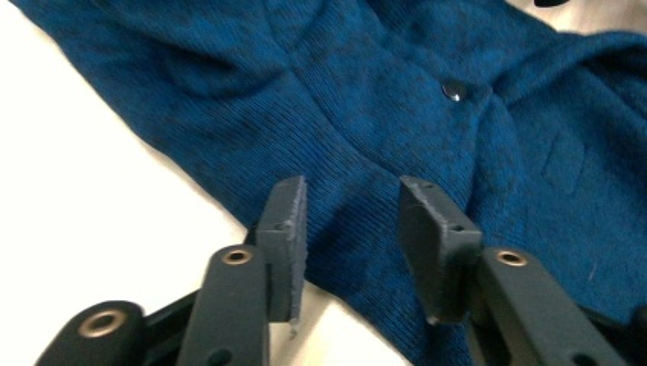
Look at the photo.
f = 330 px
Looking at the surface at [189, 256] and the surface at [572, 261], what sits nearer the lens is the surface at [189, 256].
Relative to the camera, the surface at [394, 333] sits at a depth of 0.114 metres.
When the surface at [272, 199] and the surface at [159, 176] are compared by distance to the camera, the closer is the surface at [272, 199].
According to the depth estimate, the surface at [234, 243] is 0.124 metres from the camera.
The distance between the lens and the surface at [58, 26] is 0.139 metres.
